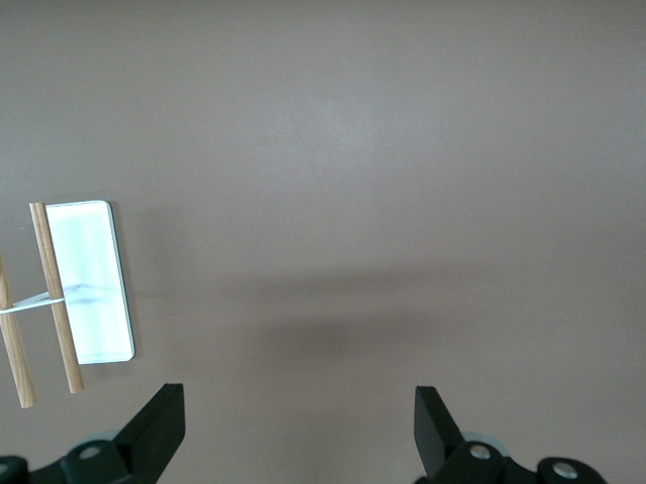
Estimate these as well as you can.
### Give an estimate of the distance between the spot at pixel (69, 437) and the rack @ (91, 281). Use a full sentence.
The real-world distance between the spot at pixel (69, 437) and the rack @ (91, 281) is approximately 0.275m.

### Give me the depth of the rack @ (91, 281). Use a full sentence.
The rack @ (91, 281) lies at roughly 0.588m from the camera.

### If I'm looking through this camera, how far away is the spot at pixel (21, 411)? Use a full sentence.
The spot at pixel (21, 411) has a depth from the camera of 0.634m.

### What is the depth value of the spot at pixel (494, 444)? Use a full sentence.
In camera coordinates, the spot at pixel (494, 444) has a depth of 0.602m.

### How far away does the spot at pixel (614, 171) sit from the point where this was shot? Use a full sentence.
The camera depth at the spot at pixel (614, 171) is 0.538m.

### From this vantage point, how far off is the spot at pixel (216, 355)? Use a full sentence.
In this image, the depth of the spot at pixel (216, 355) is roughly 0.605m.

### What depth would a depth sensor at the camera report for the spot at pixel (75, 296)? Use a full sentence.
In camera coordinates, the spot at pixel (75, 296) has a depth of 0.593m.

